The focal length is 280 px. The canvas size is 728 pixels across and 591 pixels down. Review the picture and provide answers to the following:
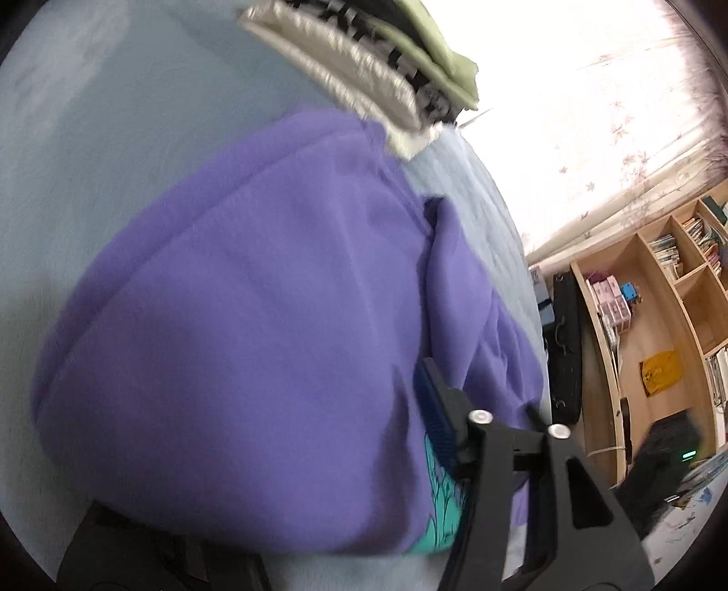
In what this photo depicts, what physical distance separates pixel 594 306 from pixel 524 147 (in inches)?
38.31

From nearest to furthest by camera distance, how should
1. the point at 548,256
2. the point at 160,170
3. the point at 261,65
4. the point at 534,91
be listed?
the point at 160,170
the point at 261,65
the point at 534,91
the point at 548,256

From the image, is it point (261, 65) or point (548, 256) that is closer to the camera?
point (261, 65)

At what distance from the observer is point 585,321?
1.22m

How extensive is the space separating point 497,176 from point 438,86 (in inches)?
55.16

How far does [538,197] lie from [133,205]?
1.82 metres

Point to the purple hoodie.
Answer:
[255,318]

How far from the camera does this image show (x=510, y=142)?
1.25m

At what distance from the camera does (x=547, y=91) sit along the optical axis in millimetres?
946

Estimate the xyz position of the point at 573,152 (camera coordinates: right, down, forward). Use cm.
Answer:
(123.8, -79.2, 109.7)

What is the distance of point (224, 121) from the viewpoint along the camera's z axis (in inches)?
7.29

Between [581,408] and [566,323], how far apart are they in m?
0.50

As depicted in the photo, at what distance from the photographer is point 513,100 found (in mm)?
1075

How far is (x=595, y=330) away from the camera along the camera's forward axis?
107.3 centimetres

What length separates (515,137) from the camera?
1.21 metres

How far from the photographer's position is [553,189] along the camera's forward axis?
1.29 m

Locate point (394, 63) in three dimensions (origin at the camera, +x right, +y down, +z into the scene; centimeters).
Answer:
(4.5, -27.7, 25.7)

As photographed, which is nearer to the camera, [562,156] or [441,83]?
[441,83]
